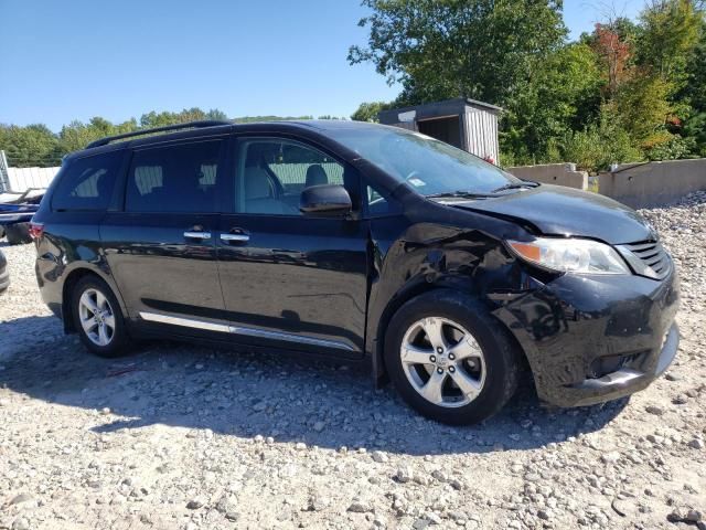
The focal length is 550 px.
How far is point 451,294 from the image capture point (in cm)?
298

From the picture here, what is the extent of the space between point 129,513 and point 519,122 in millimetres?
23156

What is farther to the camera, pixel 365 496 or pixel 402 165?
pixel 402 165

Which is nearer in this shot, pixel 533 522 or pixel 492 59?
pixel 533 522

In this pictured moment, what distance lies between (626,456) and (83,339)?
4.43 metres

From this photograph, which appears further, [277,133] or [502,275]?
[277,133]

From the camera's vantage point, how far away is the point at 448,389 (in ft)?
10.4

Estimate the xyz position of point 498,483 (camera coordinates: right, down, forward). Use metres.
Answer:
(0.70, 1.04, 2.64)

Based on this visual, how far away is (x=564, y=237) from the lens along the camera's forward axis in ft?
9.20

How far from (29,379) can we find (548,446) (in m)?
4.11

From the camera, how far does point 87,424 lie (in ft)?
12.1

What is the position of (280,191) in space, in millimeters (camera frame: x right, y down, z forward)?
(-494, -502, 3768)

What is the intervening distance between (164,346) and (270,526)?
303 cm

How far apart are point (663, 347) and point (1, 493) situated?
144 inches

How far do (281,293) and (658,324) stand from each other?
219 centimetres

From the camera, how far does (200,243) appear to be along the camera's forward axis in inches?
155

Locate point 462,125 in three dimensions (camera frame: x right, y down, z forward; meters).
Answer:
(2.83, -3.60, 14.20)

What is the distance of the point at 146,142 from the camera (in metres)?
4.57

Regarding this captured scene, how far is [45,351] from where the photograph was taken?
5.25m

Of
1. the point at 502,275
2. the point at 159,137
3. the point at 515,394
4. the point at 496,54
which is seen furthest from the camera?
the point at 496,54

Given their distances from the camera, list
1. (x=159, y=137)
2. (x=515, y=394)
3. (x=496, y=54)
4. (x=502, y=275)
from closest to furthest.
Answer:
(x=502, y=275)
(x=515, y=394)
(x=159, y=137)
(x=496, y=54)

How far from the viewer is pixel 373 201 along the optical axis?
329 centimetres

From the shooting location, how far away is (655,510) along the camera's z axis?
236cm
